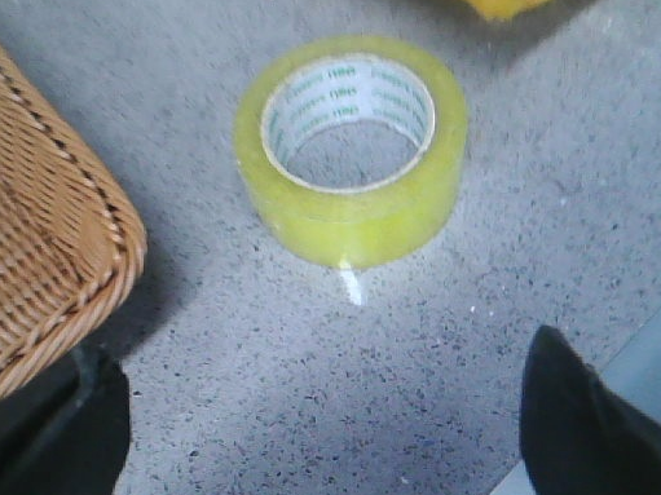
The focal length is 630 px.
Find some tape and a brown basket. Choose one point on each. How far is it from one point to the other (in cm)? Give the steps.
Tape: at (347, 79), depth ≈ 32.8 cm
Brown basket: at (36, 234), depth ≈ 32.5 cm
Gap in the image plane ≈ 17.7 cm
Depth gap = 32.8 − 32.5 = 0.3 cm
Straight-line distance = √(gap in the image plane² + depth gap²) = √(17.7² + 0.3²) = 17.7 cm
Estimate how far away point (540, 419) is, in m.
0.100
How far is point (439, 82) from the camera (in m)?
0.301
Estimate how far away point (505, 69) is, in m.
0.360
